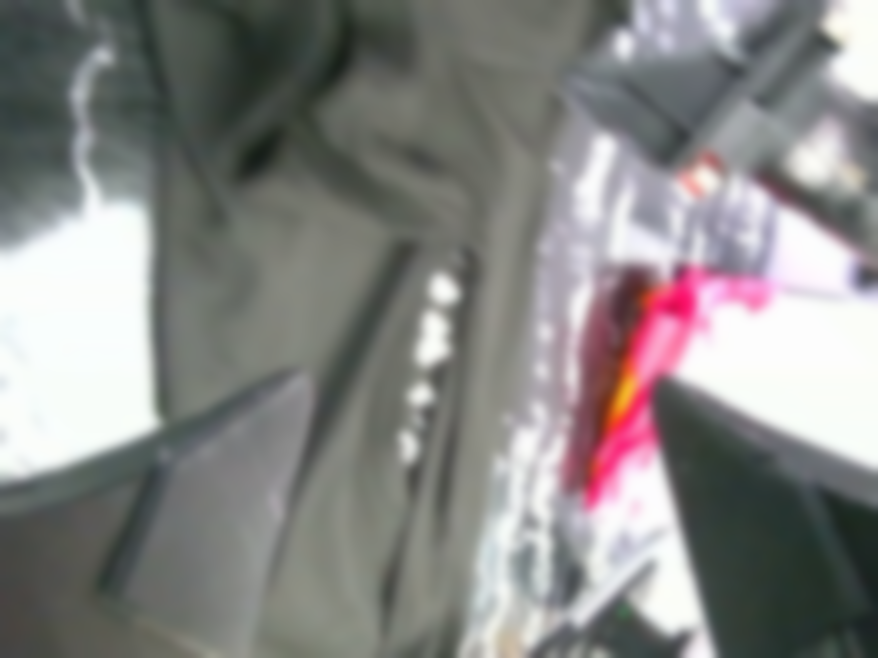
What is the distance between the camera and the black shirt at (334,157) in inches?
9.0in
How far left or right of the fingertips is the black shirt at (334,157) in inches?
Left by 2.3in
